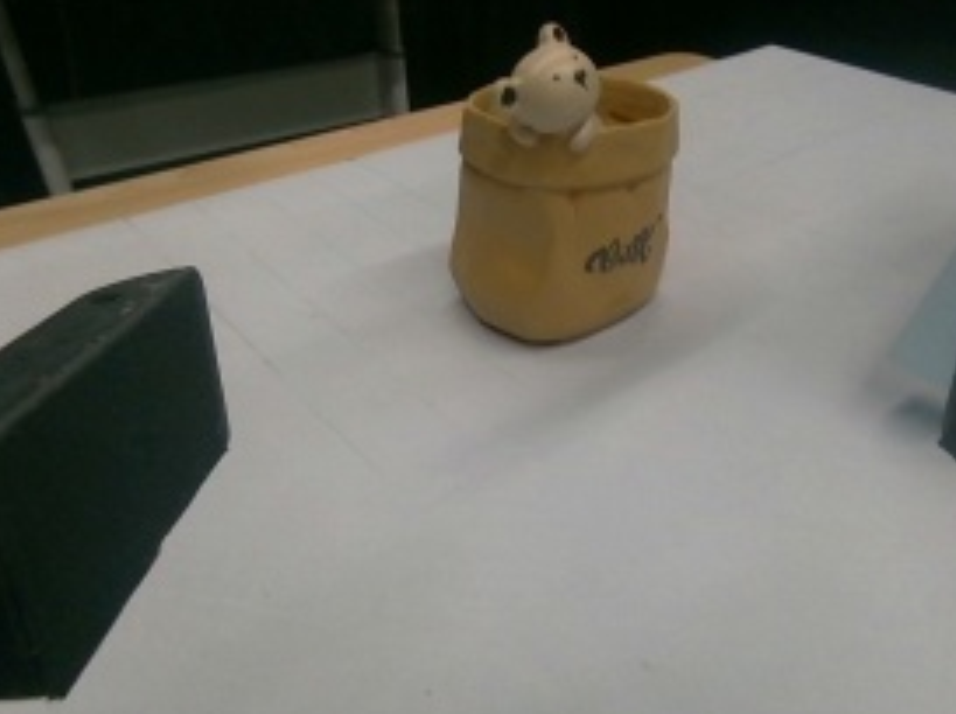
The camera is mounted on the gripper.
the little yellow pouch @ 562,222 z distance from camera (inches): 9.9
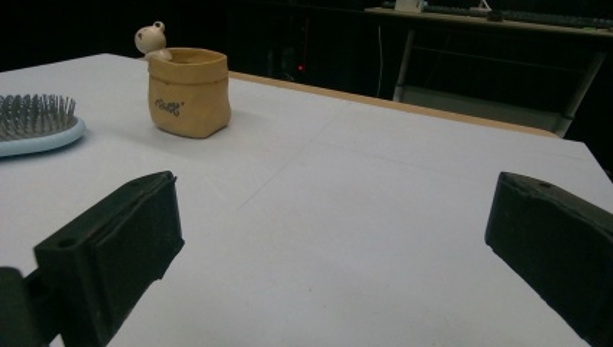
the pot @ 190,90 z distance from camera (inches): 11.8
